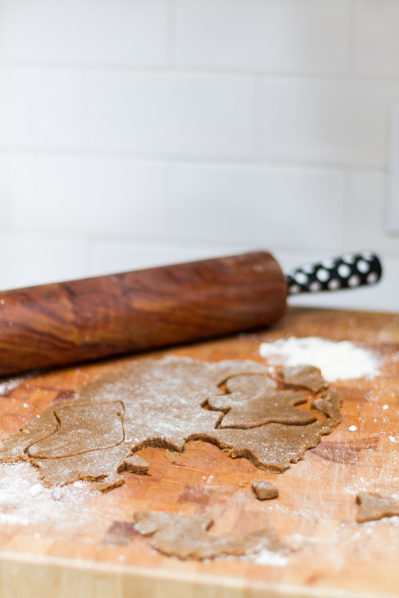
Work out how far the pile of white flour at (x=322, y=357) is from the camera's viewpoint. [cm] Around 75 cm.
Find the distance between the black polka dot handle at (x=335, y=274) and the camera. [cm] It's roughly 81 cm from the lens.
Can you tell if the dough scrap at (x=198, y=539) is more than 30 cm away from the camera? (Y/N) Y
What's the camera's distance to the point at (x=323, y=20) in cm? It's 83 cm away.
